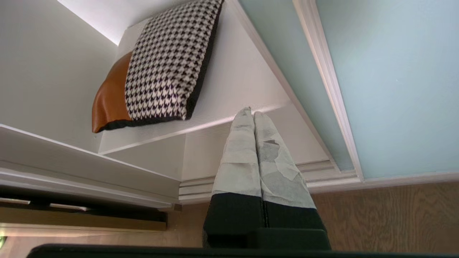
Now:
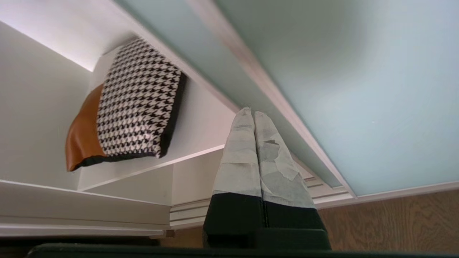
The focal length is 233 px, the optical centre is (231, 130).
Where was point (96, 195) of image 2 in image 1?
[115, 161]
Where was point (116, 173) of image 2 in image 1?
[138, 138]
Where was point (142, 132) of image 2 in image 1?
[169, 96]
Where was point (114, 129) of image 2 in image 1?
[141, 93]
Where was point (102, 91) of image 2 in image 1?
[131, 58]
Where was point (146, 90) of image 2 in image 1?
[174, 57]
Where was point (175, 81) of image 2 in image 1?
[202, 52]
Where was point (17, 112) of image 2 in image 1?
[49, 74]
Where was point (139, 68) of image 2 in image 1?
[168, 37]
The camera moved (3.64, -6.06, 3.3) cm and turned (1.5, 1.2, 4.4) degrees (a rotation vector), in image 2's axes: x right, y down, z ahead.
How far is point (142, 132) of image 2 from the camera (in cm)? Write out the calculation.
Same point in image 1: (169, 96)
Lens distortion: small
Corrected for the turn = (169, 96) rotated by (-1.5, -1.2, -4.4) degrees = (162, 107)
Shift in y = 107 - 132 = -25 px
Pixels from centre = 107 - 130 = -23 px
Depth = (focal length · move down - pixels from centre · move ahead) / shift = (233 · (-6.06) - (-23) · 3.3) / (-25) = (-1411.98 - (-75.9)) / (-25) = -1336.08 / (-25) = 53.4 cm
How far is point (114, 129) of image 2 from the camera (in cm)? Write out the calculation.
Same point in image 1: (141, 93)
Lens distortion: small
Corrected for the turn = (141, 93) rotated by (-1.5, -1.2, -4.4) degrees = (133, 106)
Shift in y = 106 - 129 = -23 px
Pixels from centre = 106 - 130 = -24 px
Depth = (focal length · move down - pixels from centre · move ahead) / shift = (233 · (-6.06) - (-24) · 3.3) / (-23) = (-1411.98 - (-79.2)) / (-23) = -1332.78 / (-23) = 57.9 cm
